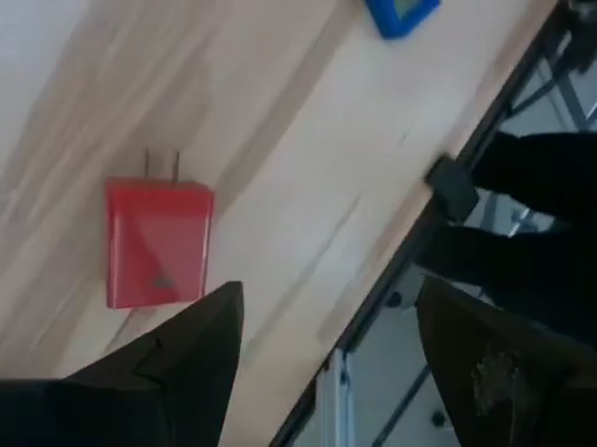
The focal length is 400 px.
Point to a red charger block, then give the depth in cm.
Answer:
(157, 242), 18.4 cm

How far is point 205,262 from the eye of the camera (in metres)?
0.198

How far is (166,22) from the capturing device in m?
0.183

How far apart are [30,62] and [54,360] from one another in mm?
140

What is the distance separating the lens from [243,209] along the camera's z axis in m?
0.229

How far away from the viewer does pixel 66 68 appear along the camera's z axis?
0.169 meters

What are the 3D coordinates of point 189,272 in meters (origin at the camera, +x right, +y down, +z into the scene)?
(-0.053, 0.024, 0.194)

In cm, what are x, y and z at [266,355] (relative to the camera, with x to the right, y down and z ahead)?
(-2.1, 8.8, 26.7)

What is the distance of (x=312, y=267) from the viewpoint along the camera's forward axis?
0.871ft

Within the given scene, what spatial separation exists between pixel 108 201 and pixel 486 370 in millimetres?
157

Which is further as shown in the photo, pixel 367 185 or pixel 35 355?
pixel 367 185

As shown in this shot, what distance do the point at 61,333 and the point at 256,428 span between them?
0.497 feet

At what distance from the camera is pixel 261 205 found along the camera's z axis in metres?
0.234

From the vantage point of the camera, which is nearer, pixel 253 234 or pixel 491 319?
pixel 491 319

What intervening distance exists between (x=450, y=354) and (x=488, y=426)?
16 mm

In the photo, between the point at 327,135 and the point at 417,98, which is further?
the point at 417,98

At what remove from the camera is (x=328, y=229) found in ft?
0.865

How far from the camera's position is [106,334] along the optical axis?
0.686 feet
